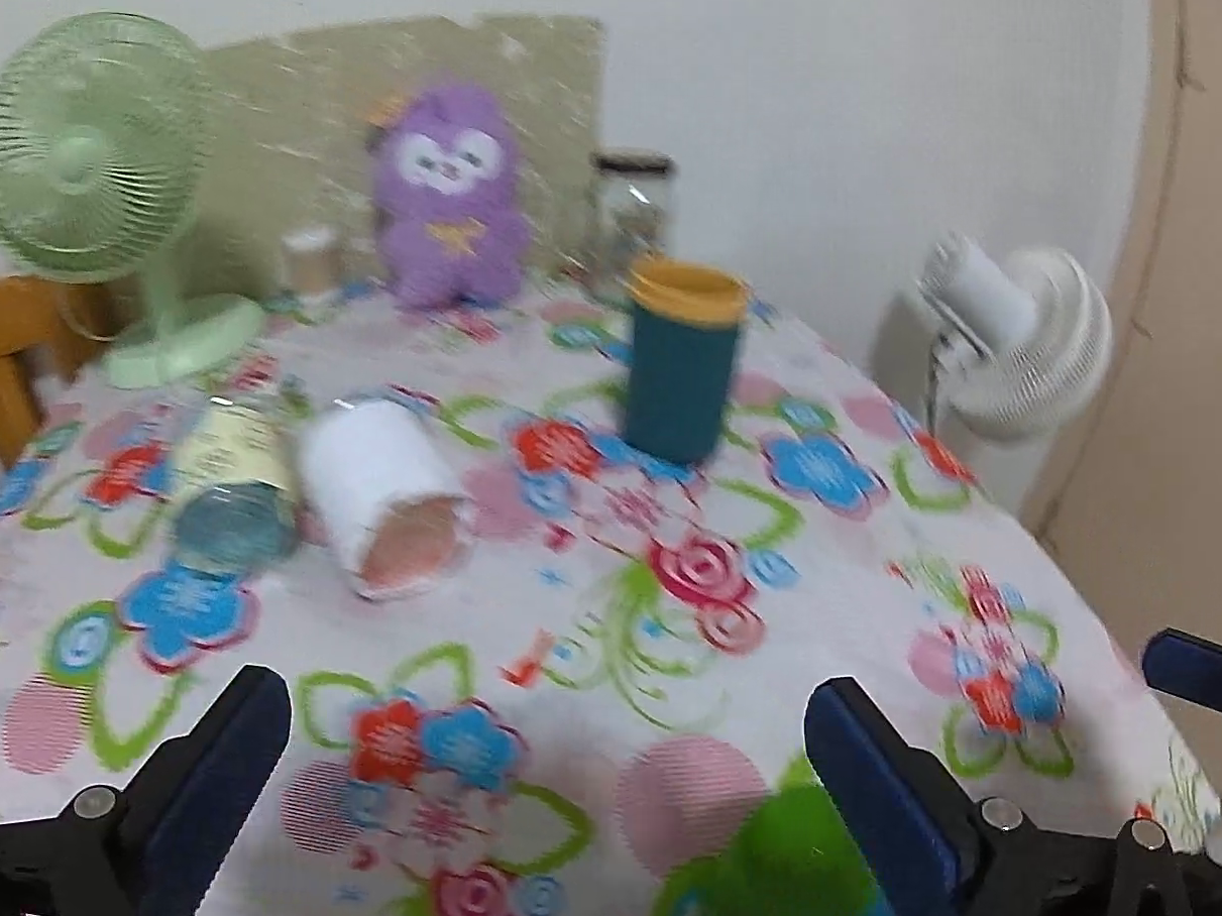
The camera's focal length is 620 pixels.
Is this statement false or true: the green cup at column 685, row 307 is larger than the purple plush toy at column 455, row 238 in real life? false
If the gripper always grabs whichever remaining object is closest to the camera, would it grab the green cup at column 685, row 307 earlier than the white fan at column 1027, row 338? yes
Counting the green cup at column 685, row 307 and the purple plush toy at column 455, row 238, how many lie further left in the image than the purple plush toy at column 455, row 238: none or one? none
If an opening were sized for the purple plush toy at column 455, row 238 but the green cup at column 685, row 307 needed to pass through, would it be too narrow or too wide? too wide
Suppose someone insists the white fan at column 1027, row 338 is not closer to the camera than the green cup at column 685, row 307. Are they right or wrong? right
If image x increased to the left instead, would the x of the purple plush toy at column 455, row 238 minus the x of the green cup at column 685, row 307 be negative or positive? positive
